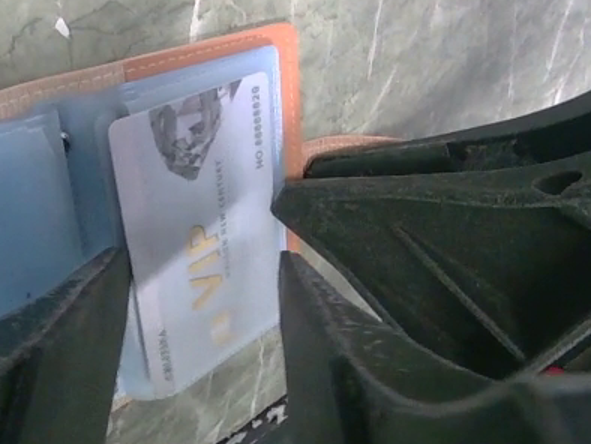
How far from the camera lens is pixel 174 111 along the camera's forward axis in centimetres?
14.4

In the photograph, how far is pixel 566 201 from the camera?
130 millimetres

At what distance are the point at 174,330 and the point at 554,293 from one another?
0.099 meters

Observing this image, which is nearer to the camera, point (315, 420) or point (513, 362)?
point (315, 420)

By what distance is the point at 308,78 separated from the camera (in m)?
0.189

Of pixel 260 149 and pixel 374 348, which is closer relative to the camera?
pixel 374 348

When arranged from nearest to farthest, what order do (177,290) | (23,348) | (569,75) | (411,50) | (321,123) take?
1. (23,348)
2. (177,290)
3. (321,123)
4. (411,50)
5. (569,75)

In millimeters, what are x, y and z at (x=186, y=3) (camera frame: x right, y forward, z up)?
(-28, 149, 57)

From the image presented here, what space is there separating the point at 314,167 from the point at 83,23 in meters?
0.087

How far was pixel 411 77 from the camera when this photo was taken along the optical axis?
22.7cm

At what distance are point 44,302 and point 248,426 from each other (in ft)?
0.496

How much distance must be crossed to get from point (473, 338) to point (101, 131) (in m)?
0.110

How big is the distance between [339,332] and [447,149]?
0.097 m

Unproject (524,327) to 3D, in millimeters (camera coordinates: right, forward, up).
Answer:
(56, 154, -26)

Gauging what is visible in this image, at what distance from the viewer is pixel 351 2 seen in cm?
19.1

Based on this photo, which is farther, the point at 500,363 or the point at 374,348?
the point at 500,363

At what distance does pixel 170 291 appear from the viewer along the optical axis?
16.1 centimetres

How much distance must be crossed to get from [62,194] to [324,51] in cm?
9.8

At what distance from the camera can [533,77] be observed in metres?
0.296

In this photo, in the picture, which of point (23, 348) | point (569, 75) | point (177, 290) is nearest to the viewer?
point (23, 348)

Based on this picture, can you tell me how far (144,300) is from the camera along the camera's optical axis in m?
0.156

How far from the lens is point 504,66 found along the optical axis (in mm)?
273

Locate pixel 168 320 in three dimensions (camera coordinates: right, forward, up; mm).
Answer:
(-36, 165, -28)
